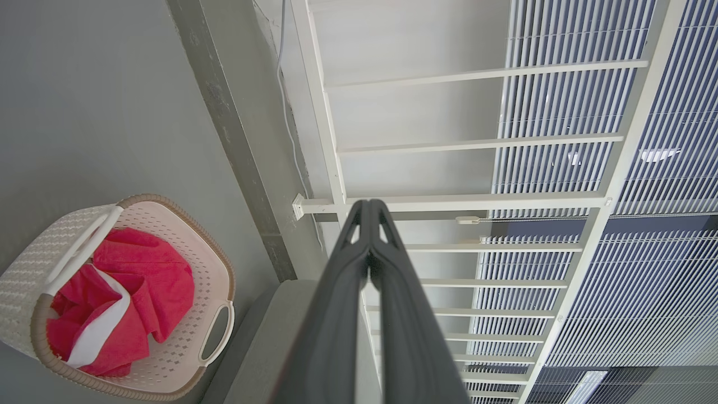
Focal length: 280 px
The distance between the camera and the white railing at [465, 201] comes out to 86.7 centimetres.
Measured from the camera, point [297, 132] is 105.9 centimetres away.
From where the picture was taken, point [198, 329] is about 47.1 centimetres away.
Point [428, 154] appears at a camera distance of 105.5 centimetres.
